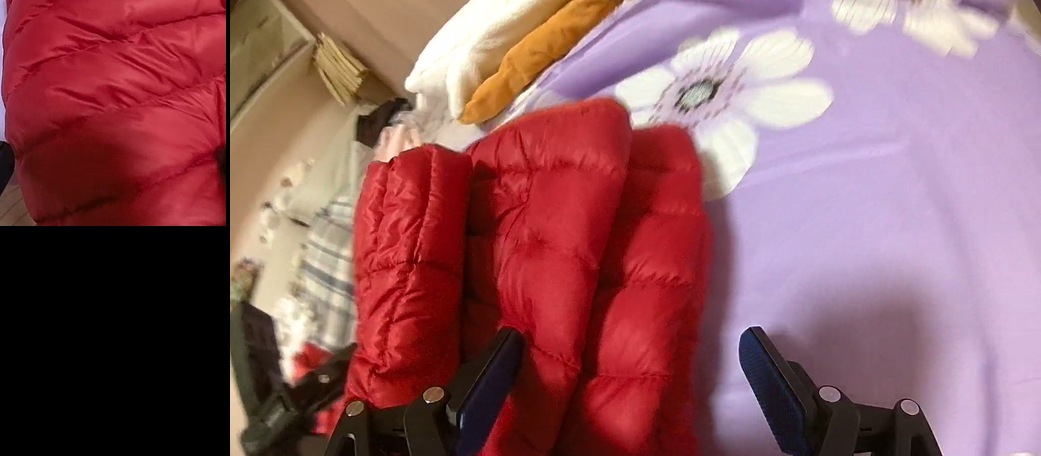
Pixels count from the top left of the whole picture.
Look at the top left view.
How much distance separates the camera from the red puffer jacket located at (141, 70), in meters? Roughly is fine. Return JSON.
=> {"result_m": 0.10}
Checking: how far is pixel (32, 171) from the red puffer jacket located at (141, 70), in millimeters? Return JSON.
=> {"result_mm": 68}
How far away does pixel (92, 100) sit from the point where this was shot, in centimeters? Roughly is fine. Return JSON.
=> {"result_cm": 10}
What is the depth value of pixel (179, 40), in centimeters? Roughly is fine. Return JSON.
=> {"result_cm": 10}
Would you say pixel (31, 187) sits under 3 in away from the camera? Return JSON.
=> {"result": false}
